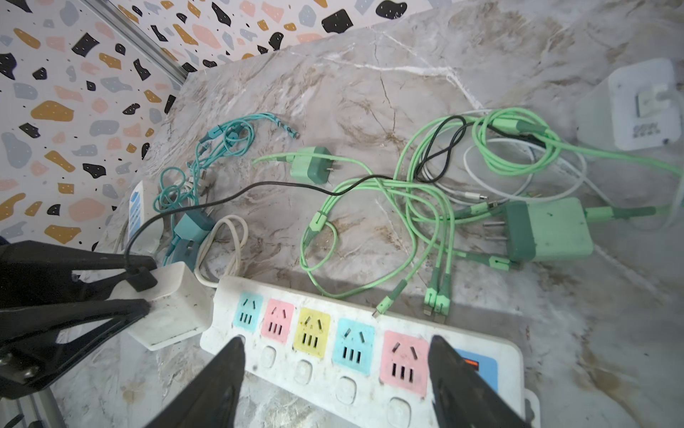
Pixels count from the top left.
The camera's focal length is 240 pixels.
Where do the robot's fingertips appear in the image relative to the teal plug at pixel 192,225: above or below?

In the image, the robot's fingertips are below the teal plug at pixel 192,225.

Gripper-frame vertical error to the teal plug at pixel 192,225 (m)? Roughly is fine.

You'd move 0.09m down.

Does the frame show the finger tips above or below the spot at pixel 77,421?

In the frame, the finger tips are above the spot at pixel 77,421.

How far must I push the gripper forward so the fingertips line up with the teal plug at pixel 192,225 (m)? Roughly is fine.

That'd be 0.25m.

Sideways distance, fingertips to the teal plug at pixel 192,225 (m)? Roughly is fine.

0.22m left.

